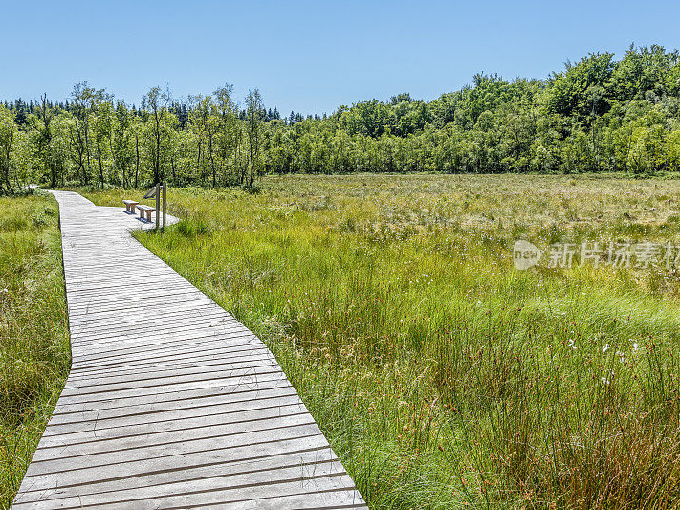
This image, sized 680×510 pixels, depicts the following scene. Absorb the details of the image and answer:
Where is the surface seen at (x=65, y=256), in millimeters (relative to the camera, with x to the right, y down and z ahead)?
(-5121, 37, 7712)

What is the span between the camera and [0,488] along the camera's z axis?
94.1 inches

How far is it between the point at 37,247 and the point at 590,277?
1097 centimetres

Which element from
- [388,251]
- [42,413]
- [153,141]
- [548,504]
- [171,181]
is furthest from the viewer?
[171,181]

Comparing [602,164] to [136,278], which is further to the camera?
[602,164]

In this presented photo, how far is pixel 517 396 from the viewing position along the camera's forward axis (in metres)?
3.06

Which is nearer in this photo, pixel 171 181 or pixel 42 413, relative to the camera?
pixel 42 413

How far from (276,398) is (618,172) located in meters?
62.9

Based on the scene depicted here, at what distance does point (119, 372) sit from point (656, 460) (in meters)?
3.82

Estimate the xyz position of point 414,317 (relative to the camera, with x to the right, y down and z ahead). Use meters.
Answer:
(0.87, 0.72, 4.78)

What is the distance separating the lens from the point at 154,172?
42.5m

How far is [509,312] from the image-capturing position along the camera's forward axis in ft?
17.2

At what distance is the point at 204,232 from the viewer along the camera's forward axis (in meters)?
10.4

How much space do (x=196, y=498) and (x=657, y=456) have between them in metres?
2.53

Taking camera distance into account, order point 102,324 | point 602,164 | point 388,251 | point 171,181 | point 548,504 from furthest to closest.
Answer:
point 602,164 → point 171,181 → point 388,251 → point 102,324 → point 548,504

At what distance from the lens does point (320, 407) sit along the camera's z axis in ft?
10.4

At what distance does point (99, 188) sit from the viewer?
33078mm

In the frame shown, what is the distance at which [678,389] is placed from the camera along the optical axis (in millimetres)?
3105

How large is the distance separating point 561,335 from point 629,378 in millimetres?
1268

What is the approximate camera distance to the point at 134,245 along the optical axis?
9.12 meters

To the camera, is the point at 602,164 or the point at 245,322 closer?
the point at 245,322

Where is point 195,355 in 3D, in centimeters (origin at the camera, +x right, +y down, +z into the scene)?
(-134, 93, 381)

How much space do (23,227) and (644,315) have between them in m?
15.3
